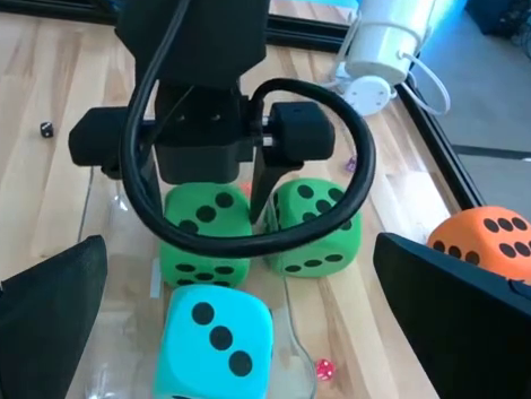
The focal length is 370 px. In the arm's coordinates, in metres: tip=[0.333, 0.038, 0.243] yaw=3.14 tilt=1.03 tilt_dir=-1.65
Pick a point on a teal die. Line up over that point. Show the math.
Teal die: pixel (216, 348)
Going straight down, the gripper lands at: (199, 382)
Gap right in the image ≈ 0.011 m
Gap up in the image ≈ 0.022 m
Image right, in the arm's axes = (cos(yaw), sin(yaw)) = (cos(3.14), sin(3.14)) = (-1.000, 0.002)
Image up, in the arm's axes = (-sin(yaw), cos(yaw)) = (-0.002, -1.000)
Move = gap right × image right + gap up × image up = 0.011 × (-1.000, 0.002) + 0.022 × (-0.002, -1.000) = (-0.011, -0.022) m
New position = tip + move = (0.333, 0.038) + (-0.011, -0.022) = (0.322, 0.016) m
Length of the move = √((-0.011)² + (-0.022)²) = 0.025 m
Lined up already (within 0.02 m)? 0.025 ≥ 0.02, so no
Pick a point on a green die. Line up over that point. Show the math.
Green die: pixel (207, 206)
Going straight down, the gripper lands at: (199, 382)
Gap right in the image ≈ 0.002 m
Gap up in the image ≈ 0.140 m
Image right, in the arm's axes = (cos(yaw), sin(yaw)) = (cos(3.14), sin(3.14)) = (-1.000, 0.002)
Image up, in the arm's axes = (-sin(yaw), cos(yaw)) = (-0.002, -1.000)
Move = gap right × image right + gap up × image up = 0.002 × (-1.000, 0.002) + 0.140 × (-0.002, -1.000) = (-0.002, -0.140) m
New position = tip + move = (0.333, 0.038) + (-0.002, -0.140) = (0.331, -0.102) m
Length of the move = √((-0.002)² + (-0.140)²) = 0.140 m
Lined up already (within 0.02 m)? 0.140 ≥ 0.02, so no
